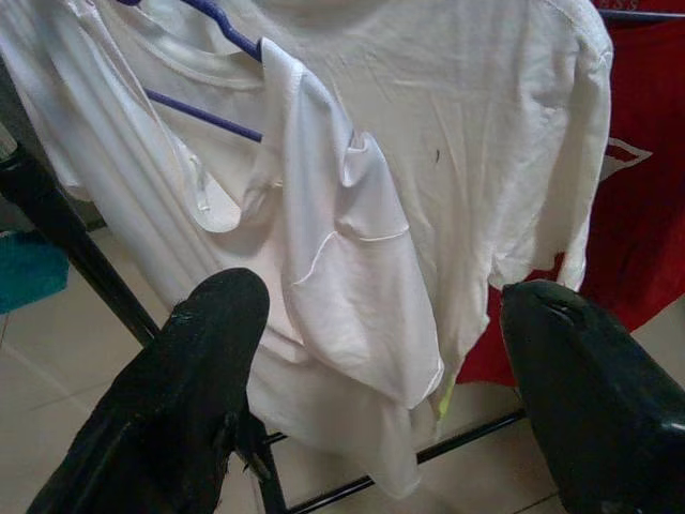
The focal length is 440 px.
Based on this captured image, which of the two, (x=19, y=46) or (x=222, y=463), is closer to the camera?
(x=222, y=463)

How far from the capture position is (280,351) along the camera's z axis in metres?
0.431

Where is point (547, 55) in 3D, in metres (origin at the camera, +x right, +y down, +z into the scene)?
(0.119, -0.120, 0.255)

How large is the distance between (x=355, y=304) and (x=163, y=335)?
0.947 ft

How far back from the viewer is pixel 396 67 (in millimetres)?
295

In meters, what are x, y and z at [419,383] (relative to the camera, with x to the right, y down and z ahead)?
(0.065, 0.111, 0.387)

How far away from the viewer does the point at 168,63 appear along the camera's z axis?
0.935 ft

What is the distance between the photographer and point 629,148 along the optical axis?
1.300 ft

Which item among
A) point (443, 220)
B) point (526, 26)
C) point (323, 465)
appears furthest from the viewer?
point (323, 465)

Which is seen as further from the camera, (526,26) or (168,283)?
(168,283)

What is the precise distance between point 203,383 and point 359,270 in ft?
0.878

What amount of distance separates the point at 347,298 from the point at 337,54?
182 millimetres

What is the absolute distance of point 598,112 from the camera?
0.870 feet

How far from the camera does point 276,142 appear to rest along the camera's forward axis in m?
0.278

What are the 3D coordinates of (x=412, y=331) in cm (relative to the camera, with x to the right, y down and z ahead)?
(5.5, 5.9, 35.6)

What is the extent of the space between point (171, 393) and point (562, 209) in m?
0.333

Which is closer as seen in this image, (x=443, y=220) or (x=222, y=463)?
(x=222, y=463)

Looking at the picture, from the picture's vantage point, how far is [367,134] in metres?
0.256

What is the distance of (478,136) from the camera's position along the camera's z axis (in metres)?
0.309

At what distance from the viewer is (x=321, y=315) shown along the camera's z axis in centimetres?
35.7

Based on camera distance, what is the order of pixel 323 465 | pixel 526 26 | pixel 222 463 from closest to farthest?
pixel 222 463, pixel 526 26, pixel 323 465

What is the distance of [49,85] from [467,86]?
29.3cm

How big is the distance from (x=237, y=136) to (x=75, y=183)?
0.152 meters
